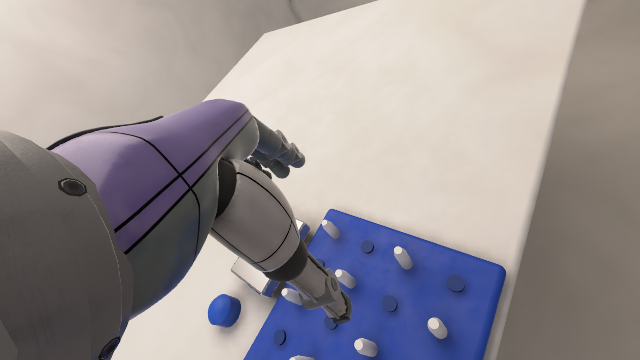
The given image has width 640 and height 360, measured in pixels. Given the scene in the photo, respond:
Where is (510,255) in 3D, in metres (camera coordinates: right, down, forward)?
(0.241, 0.096, 0.326)

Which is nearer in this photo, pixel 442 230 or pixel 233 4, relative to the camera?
pixel 442 230

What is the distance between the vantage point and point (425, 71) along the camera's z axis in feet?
1.992

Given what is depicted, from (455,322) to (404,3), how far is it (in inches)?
37.08

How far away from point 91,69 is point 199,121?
80.21 inches

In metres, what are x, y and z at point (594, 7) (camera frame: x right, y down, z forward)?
(1.479, -0.929, 1.387)

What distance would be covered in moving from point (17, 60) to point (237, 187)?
80.30 inches

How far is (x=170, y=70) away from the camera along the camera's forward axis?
71.70 inches

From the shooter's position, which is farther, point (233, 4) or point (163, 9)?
point (233, 4)

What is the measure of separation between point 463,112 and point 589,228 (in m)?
0.801

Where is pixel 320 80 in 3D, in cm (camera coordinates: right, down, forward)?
(0.2, -31.6, 81.9)

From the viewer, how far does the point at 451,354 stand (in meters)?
0.285

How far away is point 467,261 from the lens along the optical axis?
12.93 inches

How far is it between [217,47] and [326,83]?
166.8 cm

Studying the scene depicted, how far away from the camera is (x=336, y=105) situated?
69.7cm

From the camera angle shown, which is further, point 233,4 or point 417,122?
point 233,4

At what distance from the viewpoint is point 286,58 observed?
105.9 cm

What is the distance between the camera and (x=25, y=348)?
0.032m

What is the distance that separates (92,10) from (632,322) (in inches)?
105.36

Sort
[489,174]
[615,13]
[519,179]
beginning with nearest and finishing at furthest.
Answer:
[519,179] → [489,174] → [615,13]

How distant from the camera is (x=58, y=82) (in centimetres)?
143.1

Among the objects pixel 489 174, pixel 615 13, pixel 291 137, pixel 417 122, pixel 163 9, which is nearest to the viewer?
pixel 489 174

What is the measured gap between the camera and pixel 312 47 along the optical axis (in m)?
1.000
